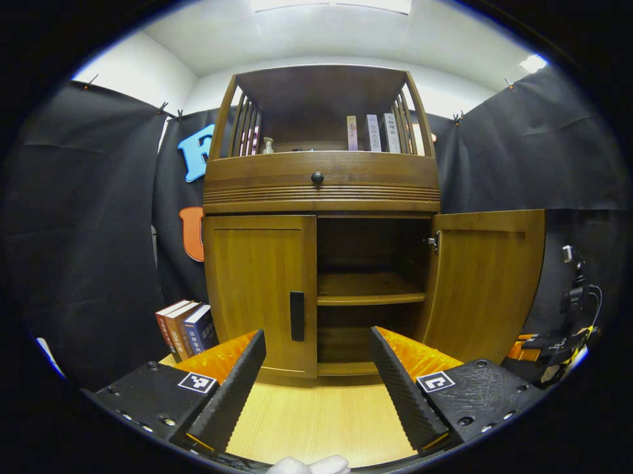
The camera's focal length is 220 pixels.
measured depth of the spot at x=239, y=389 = 0.07 m
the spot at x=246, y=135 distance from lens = 0.61 m
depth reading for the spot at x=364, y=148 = 0.62 m
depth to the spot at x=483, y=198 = 0.81 m
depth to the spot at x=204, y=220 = 0.42 m
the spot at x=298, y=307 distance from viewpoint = 0.40 m
